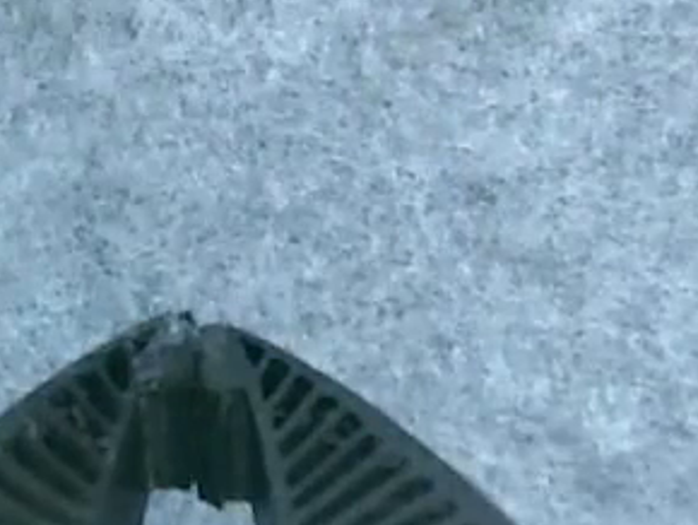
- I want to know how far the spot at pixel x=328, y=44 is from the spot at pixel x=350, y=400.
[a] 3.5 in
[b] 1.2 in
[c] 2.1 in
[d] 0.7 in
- [c] 2.1 in
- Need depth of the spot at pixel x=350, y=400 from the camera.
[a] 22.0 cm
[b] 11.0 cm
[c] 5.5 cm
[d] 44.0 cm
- [b] 11.0 cm
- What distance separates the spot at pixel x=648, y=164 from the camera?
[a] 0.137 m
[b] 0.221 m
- [a] 0.137 m
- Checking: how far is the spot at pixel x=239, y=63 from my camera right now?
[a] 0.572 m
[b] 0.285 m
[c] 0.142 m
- [c] 0.142 m
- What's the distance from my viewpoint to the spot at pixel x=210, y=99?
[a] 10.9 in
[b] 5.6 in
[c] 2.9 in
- [b] 5.6 in
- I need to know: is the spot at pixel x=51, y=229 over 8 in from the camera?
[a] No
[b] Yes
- [a] No
